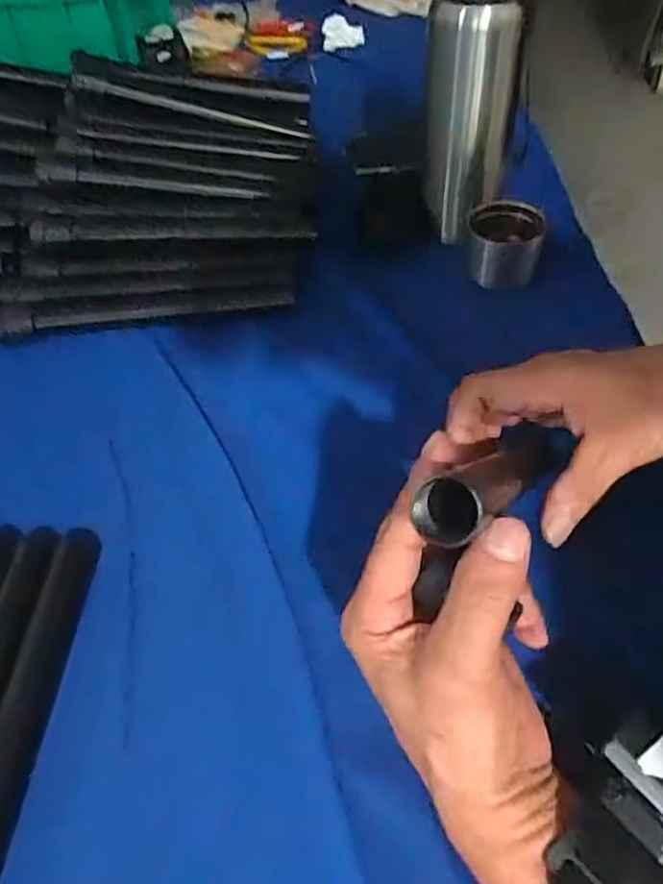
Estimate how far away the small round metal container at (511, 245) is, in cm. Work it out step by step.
Edges: (506, 200), (506, 289)
True size ≈ 7.5 cm
Size in pixels = 289 - 200 = 89 px
Focal length ≈ 650 px
Distance = focal length * true size / size in pixels = 650 * 7.5 / 89 = 54.8 cm
